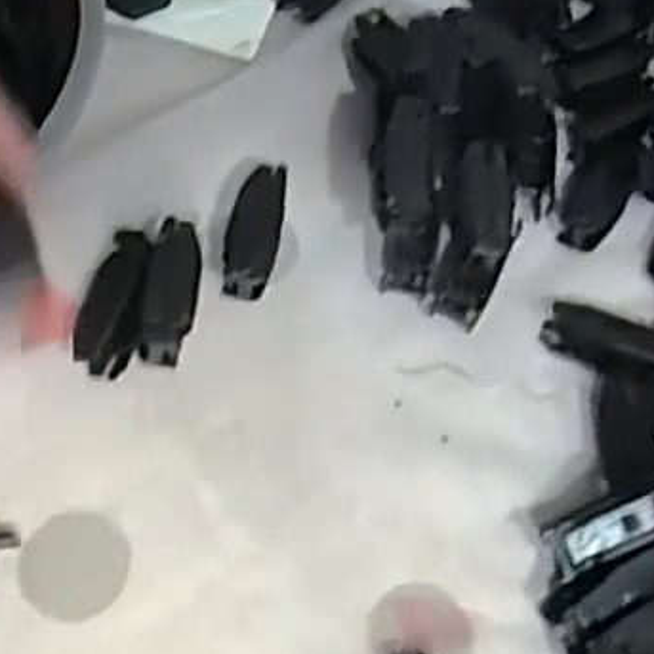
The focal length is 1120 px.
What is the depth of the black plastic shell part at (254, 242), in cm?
38.9
